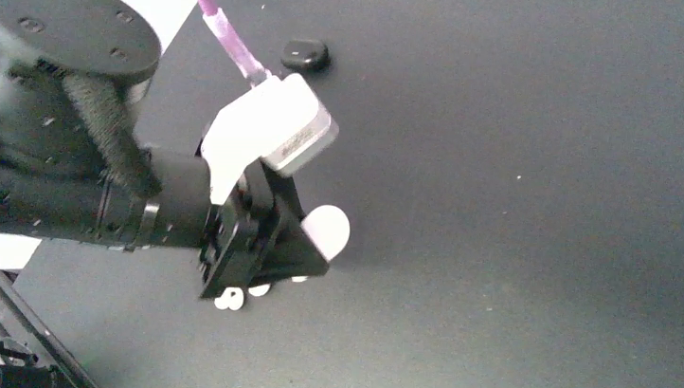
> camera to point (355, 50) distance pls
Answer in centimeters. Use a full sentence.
Point (355, 50) is at a depth of 46.5 centimeters.
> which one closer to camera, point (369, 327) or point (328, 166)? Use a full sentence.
In the depth comparison of point (369, 327) and point (328, 166), the closer one is point (369, 327).
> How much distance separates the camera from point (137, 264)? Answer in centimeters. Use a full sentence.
From the look of it, point (137, 264) is 48.6 centimeters from the camera.
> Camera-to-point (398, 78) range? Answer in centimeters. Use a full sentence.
The camera's distance to point (398, 78) comes out to 41.5 centimeters.
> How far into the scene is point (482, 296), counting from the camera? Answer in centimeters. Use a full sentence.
Looking through the camera, point (482, 296) is about 28.8 centimeters away.
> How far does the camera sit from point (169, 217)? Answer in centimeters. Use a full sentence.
In camera coordinates, point (169, 217) has a depth of 21.8 centimeters.
